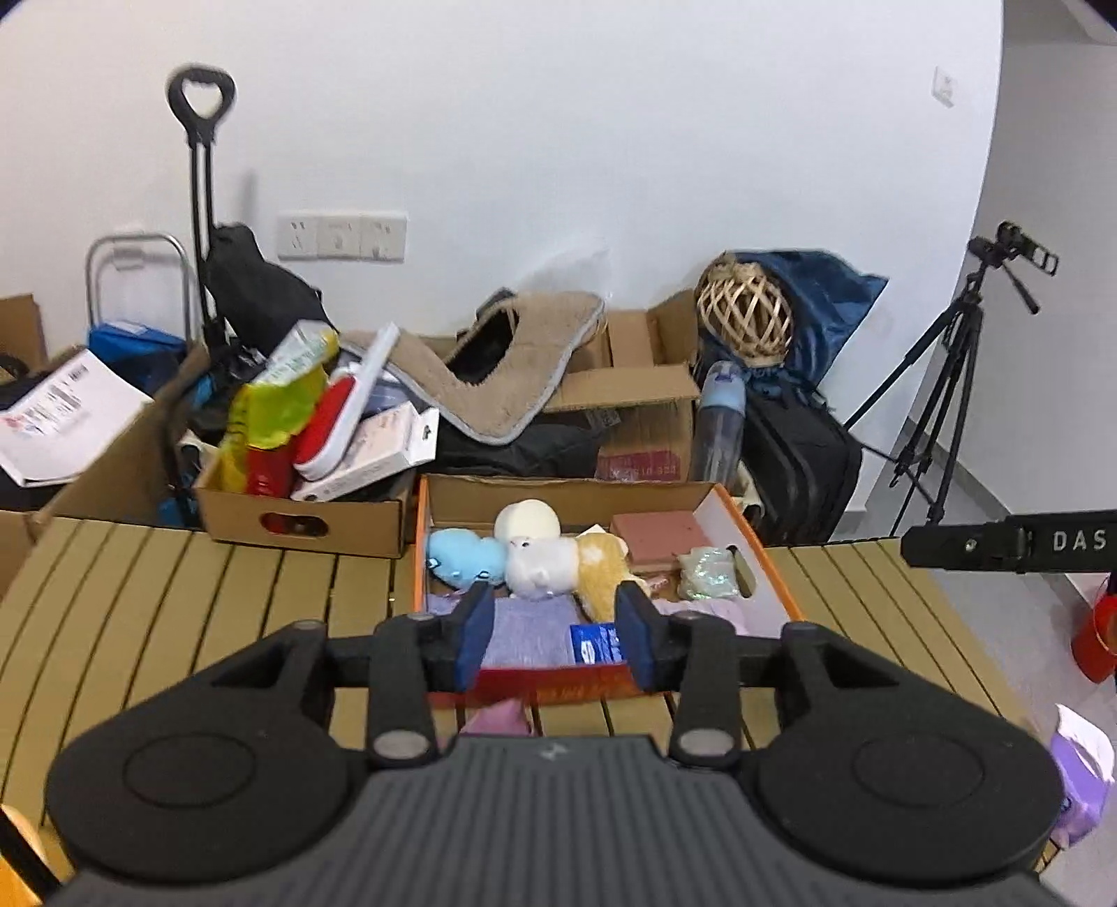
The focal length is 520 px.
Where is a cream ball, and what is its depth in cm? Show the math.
Location: (528, 520)
Opposite edges: (494, 525), (557, 516)
Apparent size = √((557 - 494)² + (525 - 516)²) = 64 px
Physical size ≈ 6.2 cm
Distance from the camera = focal length × physical size / apparent size = 520 × 6.2 / 64 = 50.4 cm
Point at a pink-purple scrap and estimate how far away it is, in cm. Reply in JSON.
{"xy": [496, 718], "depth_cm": 32.3}
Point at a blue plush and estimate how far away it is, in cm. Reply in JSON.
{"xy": [463, 561], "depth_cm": 46.1}
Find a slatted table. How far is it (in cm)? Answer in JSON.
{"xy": [174, 594], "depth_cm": 39.9}
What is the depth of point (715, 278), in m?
0.917
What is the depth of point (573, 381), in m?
0.670
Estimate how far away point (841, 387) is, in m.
1.194
